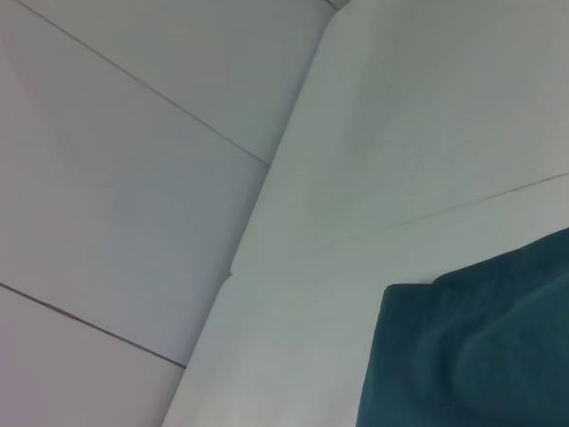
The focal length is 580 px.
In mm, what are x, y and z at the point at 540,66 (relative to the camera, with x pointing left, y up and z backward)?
(-232, 133, -524)

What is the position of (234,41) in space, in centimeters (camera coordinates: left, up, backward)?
(8.7, 30.3, -102.4)

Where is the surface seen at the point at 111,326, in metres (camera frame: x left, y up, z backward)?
(0.253, -0.165, -0.850)

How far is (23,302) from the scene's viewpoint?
2.619ft

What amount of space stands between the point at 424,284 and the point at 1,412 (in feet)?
1.95

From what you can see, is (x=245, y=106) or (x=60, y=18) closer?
(x=60, y=18)

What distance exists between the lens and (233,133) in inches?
39.22

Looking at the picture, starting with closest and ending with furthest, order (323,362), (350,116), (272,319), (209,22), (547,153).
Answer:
(547,153) < (323,362) < (272,319) < (350,116) < (209,22)

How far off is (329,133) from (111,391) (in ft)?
1.61

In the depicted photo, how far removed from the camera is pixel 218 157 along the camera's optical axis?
976 mm

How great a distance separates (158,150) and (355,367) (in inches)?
21.15

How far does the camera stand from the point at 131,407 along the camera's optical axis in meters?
0.85

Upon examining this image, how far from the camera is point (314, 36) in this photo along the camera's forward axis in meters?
1.12

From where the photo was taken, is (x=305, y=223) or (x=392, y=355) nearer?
(x=392, y=355)

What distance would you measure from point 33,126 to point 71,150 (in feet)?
0.19

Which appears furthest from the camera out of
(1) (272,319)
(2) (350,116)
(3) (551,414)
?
(2) (350,116)

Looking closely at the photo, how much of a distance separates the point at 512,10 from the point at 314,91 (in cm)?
44.7

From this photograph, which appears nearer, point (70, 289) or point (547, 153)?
point (547, 153)

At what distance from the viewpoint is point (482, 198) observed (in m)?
0.50

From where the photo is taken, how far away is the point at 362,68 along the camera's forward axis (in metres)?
0.88

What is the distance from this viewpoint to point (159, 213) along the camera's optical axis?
910 millimetres

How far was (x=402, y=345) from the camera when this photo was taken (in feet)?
1.59

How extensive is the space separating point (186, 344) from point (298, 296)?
292mm
